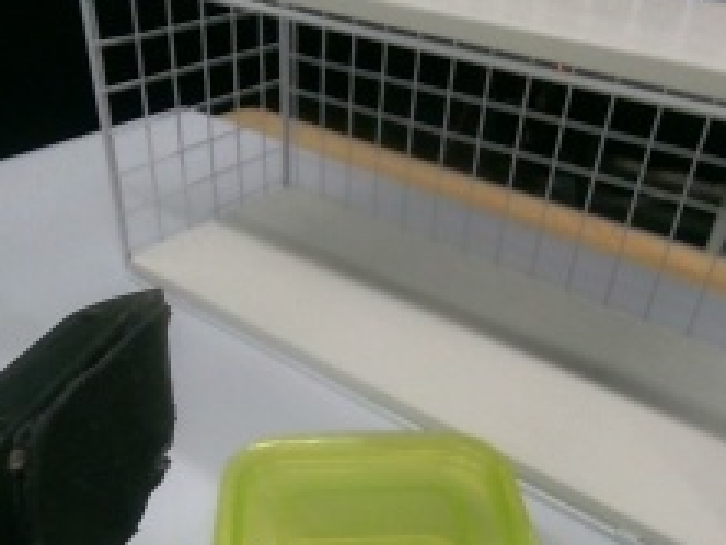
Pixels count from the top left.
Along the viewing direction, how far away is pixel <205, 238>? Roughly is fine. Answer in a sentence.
Pixel <205, 238> is at a depth of 490 millimeters.
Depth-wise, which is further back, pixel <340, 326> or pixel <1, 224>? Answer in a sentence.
Given pixel <340, 326> and pixel <1, 224>, the farther one from the lens is pixel <1, 224>.
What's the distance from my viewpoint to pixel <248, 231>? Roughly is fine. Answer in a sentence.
From the lens, pixel <248, 231> is about 502 millimeters away.
